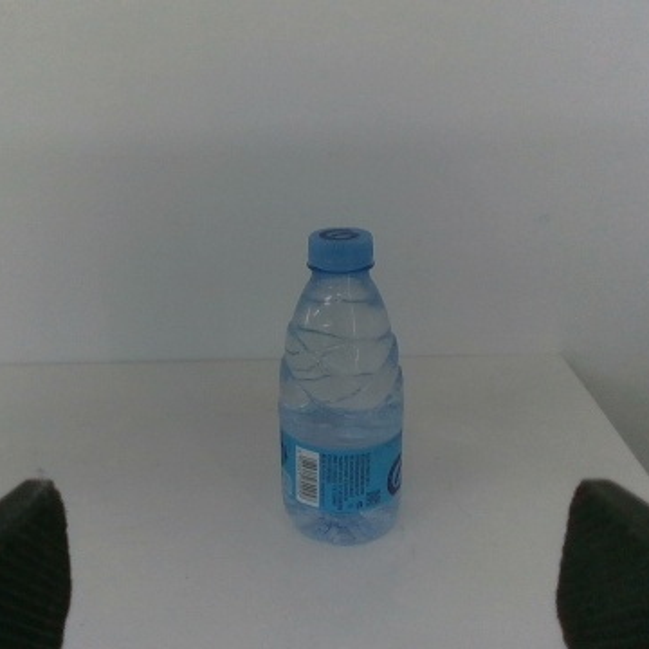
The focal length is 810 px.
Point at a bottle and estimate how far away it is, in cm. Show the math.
Location: (343, 390)
Edge pixels: (340, 228), (340, 543)
Size in pixels = 543 − 228 = 315 px
Physical size ≈ 16.2 cm
Distance from the camera = focal length × physical size / size in pixels = 810 × 16.2 / 315 = 41.7 cm
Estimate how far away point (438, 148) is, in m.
0.575
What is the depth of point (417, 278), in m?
0.615
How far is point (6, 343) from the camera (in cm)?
64.6
